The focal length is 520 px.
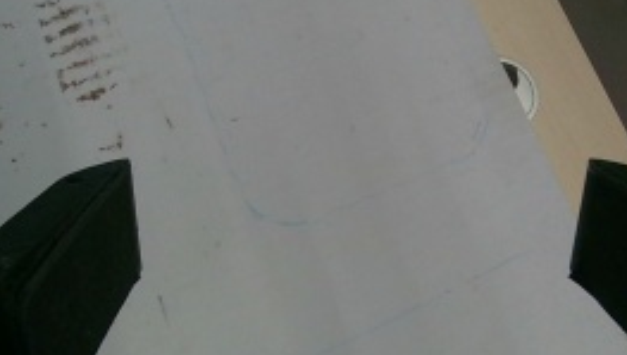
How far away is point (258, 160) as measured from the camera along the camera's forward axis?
12.36 inches

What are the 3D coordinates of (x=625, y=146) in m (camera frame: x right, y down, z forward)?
(0.237, -0.024, 0.393)

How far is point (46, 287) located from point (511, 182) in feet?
1.057

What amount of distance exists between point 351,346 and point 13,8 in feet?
0.934

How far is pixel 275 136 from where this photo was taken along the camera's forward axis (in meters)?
0.319

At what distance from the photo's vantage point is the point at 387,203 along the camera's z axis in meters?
0.324

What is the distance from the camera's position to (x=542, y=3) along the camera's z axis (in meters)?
0.405

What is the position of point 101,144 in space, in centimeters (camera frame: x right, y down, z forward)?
(-12.3, -2.0, 29.8)

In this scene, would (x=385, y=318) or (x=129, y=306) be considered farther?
(x=385, y=318)

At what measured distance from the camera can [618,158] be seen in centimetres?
39.0

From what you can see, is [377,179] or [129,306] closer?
[129,306]

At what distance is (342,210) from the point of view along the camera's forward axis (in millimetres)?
317

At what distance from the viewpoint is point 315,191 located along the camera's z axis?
31.7 centimetres

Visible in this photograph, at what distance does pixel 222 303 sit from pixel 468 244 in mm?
155

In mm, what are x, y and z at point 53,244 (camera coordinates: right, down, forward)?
(-35, 9, 69)

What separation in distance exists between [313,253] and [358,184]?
0.051 meters

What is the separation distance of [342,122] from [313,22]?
0.233 feet

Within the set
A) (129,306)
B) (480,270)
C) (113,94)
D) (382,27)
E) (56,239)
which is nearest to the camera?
(56,239)

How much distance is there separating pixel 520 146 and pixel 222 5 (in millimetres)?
219

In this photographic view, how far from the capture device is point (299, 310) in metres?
0.301

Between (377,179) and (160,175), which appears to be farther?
(377,179)

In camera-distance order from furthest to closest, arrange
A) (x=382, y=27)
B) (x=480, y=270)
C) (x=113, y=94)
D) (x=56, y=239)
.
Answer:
(x=382, y=27) > (x=480, y=270) > (x=113, y=94) > (x=56, y=239)

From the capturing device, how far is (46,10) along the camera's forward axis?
1.009 ft
